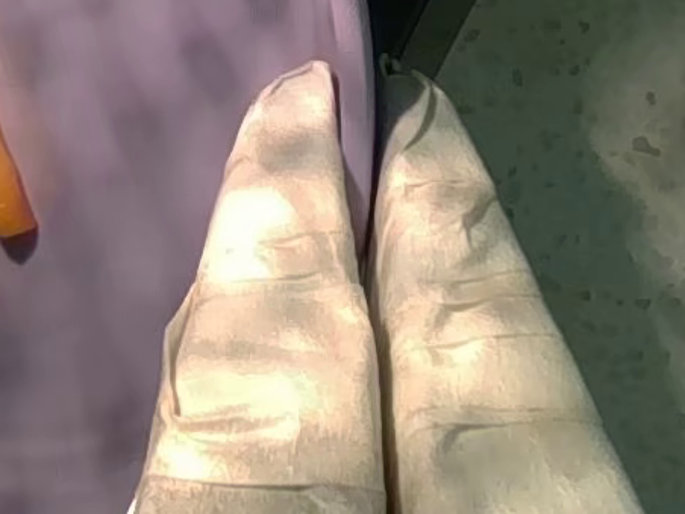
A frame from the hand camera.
(1) Can you see whether the spot at pixel x=349, y=102 or the spot at pixel x=178, y=0 is farther from the camera?
1) the spot at pixel x=349, y=102
2) the spot at pixel x=178, y=0
Solution: 2
(2) Depth reading at the spot at pixel x=672, y=75?
1) 19 centimeters
2) 26 centimeters
Solution: 1
(3) From the spot at pixel x=115, y=76, how far is the spot at pixel x=38, y=237, in cm? A rough figure will do.
Solution: 3 centimeters
(4) What's the distance between the spot at pixel x=70, y=219 and the spot at pixel x=178, y=0, in cm? A rough figure will do.
Solution: 4 centimeters
(5) Depth of the spot at pixel x=38, y=237 from the viewer?
1) 11 centimeters
2) 24 centimeters
3) 16 centimeters
4) 37 centimeters
Solution: 3
(6) Is the spot at pixel x=115, y=76 less than 10 centimeters away from where the picture was taken?
1) Yes
2) No
Solution: 2
(7) What's the depth to the spot at pixel x=20, y=197?
1) 8 centimeters
2) 4 centimeters
3) 33 centimeters
4) 16 centimeters
Solution: 4
